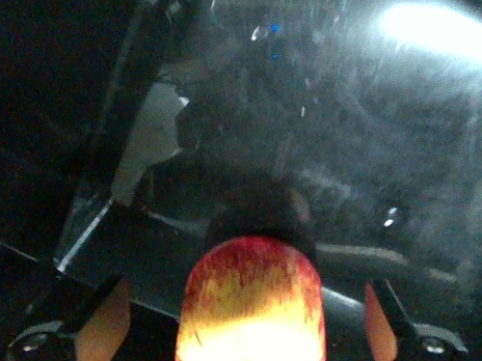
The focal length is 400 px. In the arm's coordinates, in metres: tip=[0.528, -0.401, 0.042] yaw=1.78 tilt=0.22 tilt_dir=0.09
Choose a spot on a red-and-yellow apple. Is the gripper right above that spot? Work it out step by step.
Red-and-yellow apple: at (250, 318)
Where the gripper would land: (247, 299)
Error right in the image ~ 0.002 m
Error up in the image ~ 0.001 m
Image right, in the arm's axes = (cos(yaw), sin(yaw)) = (cos(1.78), sin(1.78)) = (-0.208, 0.978)
Image up, in the arm's axes = (-sin(yaw), cos(yaw)) = (-0.978, -0.208)
Move = error right * image right + error up * image up = 0.002 * (-0.208, 0.978) + 0.001 * (-0.978, -0.208) = (-0.001, 0.002) m
Goal = tip + move = (0.528, -0.401) + (-0.001, 0.002) = (0.527, -0.399) m
Length of the move = sqrt((-0.001)**2 + 0.002**2) = 0.002 m
Lined up (within 0.02 m)? 0.002 < 0.02, so yes
